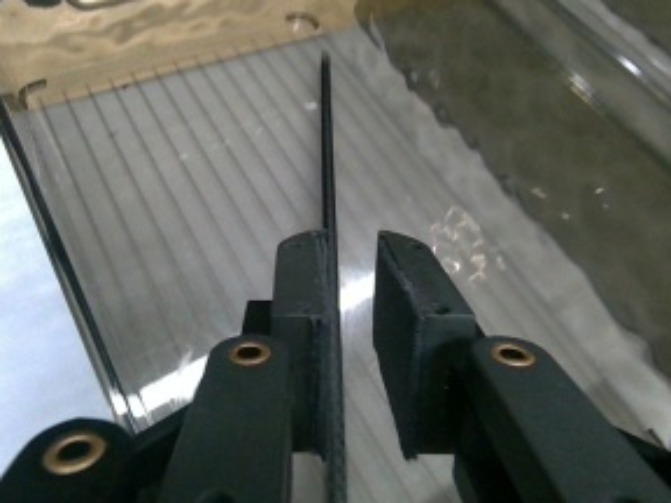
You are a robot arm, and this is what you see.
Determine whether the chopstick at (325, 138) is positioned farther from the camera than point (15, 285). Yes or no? Yes
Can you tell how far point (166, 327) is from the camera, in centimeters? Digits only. 17.2
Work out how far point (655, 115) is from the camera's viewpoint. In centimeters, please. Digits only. 16.4
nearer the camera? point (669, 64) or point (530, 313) point (530, 313)
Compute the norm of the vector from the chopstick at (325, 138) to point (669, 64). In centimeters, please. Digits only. 22.0
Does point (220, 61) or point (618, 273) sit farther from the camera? point (220, 61)
